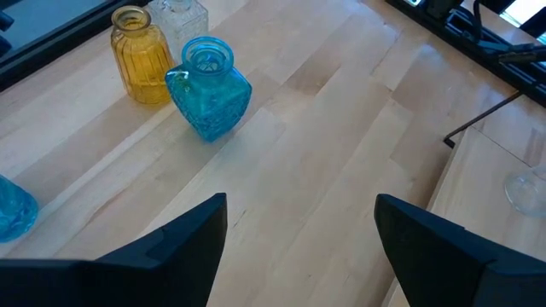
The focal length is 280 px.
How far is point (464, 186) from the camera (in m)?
0.351
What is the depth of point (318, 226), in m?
0.340
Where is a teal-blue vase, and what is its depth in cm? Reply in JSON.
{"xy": [209, 88], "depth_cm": 26.7}
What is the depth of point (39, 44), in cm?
34.4
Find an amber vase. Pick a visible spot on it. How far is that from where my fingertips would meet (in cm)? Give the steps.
Where the fingertips would meet: at (300, 204), depth ≈ 11.0 cm
Amber vase: at (145, 60), depth ≈ 29.8 cm
Forward = object depth - fingertip depth = 29.8 - 11.0 = 18.8 cm
Right of the fingertips ≈ -15.1 cm
Down from the fingertips ≈ -12.3 cm
Total distance = √(forward² + right² + down²) = √(18.8² + (-15.1)² + (-12.3)²) = 27.1 cm
